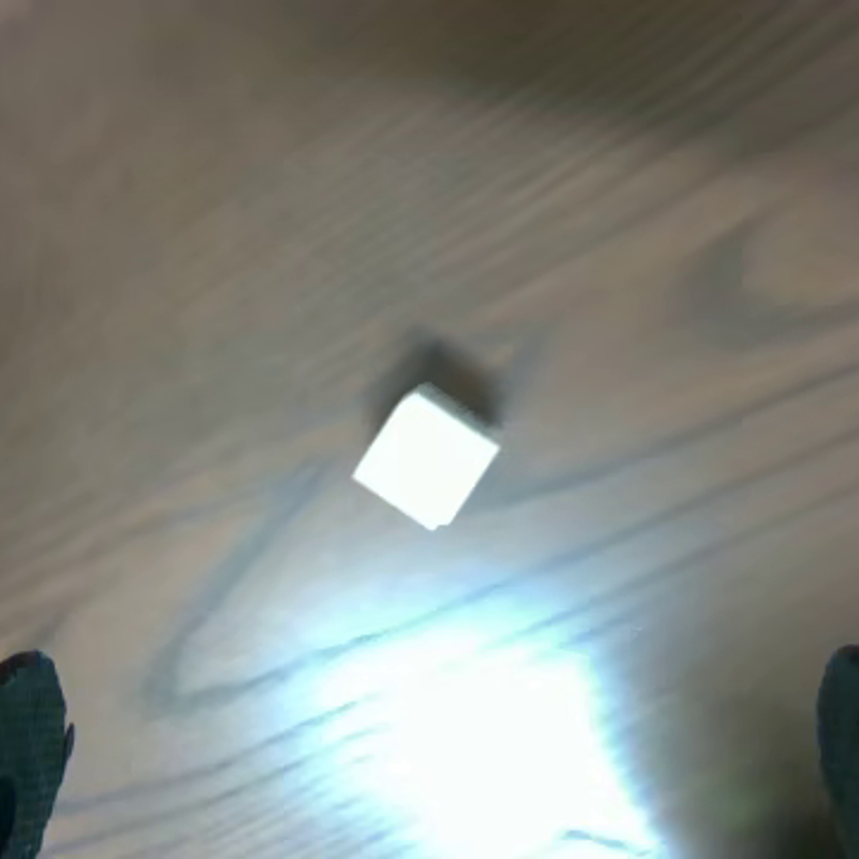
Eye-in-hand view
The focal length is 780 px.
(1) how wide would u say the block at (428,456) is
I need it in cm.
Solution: roughly 3.1 cm
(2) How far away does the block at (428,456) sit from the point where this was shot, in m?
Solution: roughly 0.228 m
